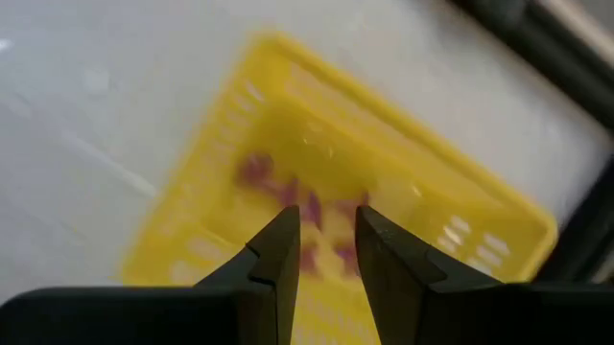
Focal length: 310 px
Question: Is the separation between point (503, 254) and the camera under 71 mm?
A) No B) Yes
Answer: A) No

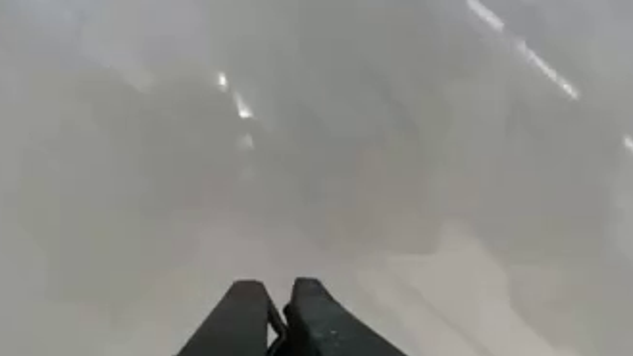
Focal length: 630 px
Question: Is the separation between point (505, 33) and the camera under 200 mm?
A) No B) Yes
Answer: B) Yes

